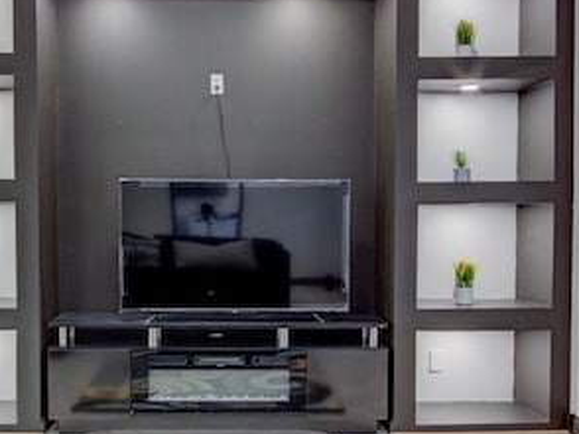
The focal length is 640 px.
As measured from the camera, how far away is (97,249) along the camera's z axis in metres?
3.76

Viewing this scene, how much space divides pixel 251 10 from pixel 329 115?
0.78 m

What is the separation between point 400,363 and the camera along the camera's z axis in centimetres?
355

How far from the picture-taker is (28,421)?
331 centimetres

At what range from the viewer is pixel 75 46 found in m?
3.71

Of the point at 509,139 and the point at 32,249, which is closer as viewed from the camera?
the point at 32,249

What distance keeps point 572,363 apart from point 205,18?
2.82 metres

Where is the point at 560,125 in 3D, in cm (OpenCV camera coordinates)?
(142, -49, 361)

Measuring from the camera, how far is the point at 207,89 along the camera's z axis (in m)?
3.81

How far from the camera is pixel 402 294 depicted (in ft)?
11.6

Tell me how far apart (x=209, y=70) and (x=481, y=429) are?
99.3 inches

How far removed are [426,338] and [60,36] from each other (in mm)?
2818

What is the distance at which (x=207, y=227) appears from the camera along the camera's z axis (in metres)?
3.53

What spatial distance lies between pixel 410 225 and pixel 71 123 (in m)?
2.04

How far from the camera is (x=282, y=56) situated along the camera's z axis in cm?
386

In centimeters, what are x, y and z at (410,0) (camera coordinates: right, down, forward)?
(63, -116, 352)

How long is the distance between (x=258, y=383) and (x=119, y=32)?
86.2 inches

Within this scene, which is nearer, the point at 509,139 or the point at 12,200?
the point at 12,200

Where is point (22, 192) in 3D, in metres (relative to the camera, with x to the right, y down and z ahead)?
(-1.43, -0.13, 3.27)

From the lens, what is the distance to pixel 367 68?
393cm
